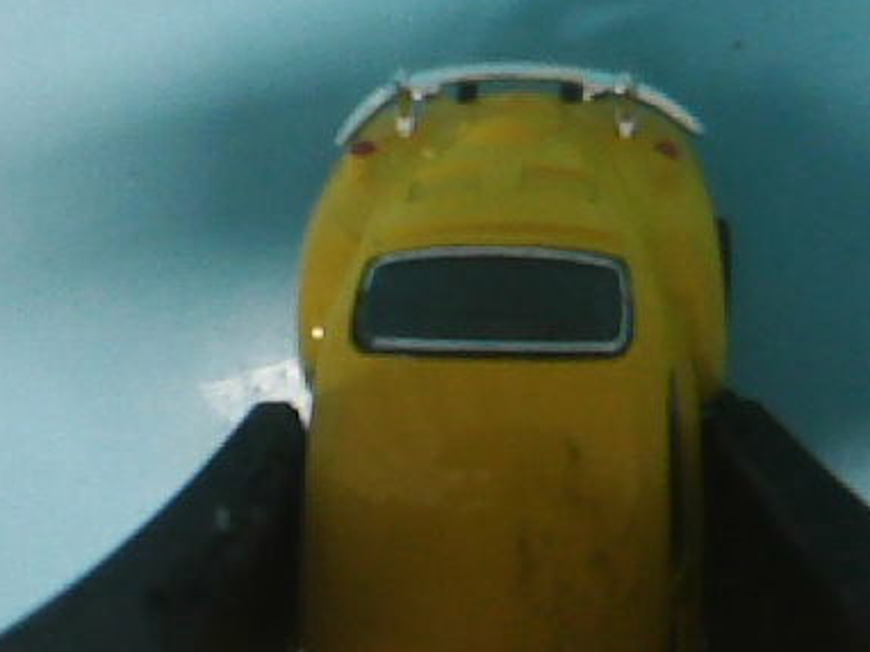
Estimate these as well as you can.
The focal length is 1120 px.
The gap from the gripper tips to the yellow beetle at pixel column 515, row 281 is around 1.2 in.
